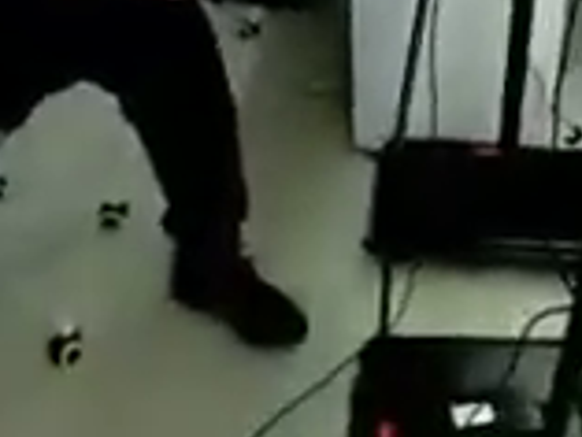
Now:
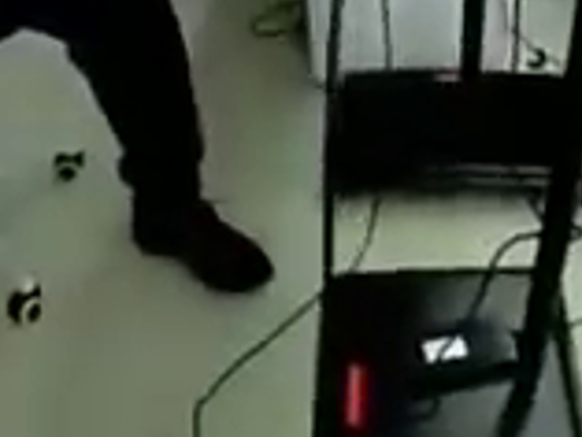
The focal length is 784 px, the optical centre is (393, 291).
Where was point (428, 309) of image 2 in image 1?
[459, 375]
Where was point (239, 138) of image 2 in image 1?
[280, 198]
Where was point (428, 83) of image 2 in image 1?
[467, 155]
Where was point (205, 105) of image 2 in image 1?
[250, 165]
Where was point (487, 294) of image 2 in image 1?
[517, 364]
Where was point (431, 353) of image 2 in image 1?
[460, 418]
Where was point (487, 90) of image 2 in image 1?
[525, 165]
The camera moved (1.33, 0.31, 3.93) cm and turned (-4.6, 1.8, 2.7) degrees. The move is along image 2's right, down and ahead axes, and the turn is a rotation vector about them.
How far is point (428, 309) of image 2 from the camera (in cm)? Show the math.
In image 1: (459, 375)
Lens distortion: small
Without the rotation = (459, 375) rotated by (4.6, -1.8, -2.7) degrees = (436, 309)
Parallax in x = 436 - 428 = 8 px, too small to triangulate
Depth ≈ 114.3 cm
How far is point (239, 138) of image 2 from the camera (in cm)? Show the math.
In image 1: (280, 198)
Lens distortion: small
Without the rotation = (280, 198) rotated by (4.6, -1.8, -2.7) degrees = (247, 139)
Parallax in x = 247 - 239 = 8 px, too small to triangulate
Depth ≈ 150.5 cm
